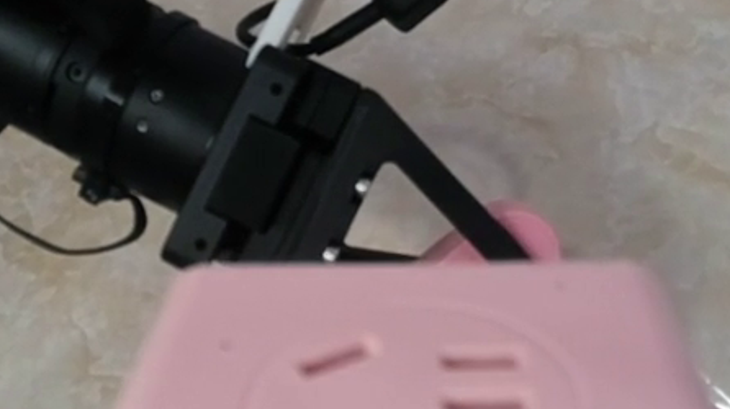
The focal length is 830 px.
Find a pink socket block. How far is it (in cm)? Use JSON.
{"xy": [410, 375], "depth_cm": 7.5}
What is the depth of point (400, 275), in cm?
8.8
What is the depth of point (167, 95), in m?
0.233
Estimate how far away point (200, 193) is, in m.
0.208
